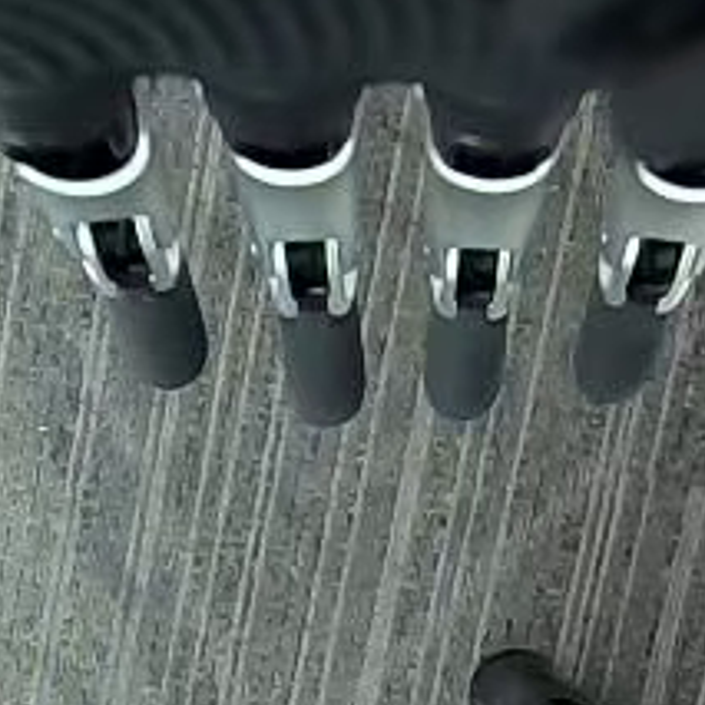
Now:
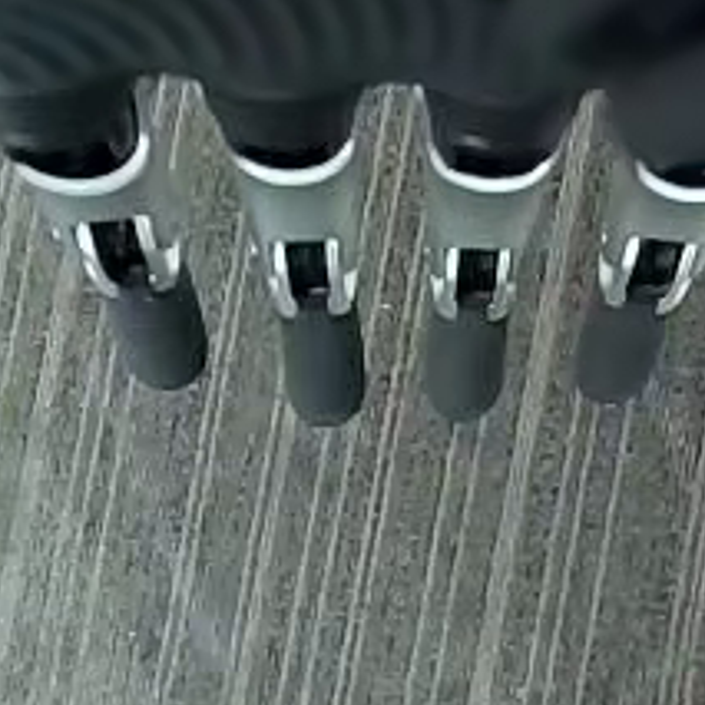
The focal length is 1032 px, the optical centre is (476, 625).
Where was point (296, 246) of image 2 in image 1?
on the gripper
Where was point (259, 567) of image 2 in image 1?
hidden
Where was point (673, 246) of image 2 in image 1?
on the gripper
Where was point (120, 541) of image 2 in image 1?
[26, 326]
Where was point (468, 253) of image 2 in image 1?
on the gripper
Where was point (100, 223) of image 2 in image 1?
on the gripper
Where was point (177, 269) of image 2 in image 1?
on the gripper
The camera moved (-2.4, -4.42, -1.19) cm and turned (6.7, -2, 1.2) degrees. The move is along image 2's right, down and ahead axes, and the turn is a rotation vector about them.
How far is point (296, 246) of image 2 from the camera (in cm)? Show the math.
Match in image 1: it moves with the camera, so can't triangulate
Estimated depth ≈ 15.8 cm
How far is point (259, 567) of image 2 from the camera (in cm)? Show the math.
Match in image 1: hidden, so can't triangulate
Estimated depth ≈ 63.5 cm
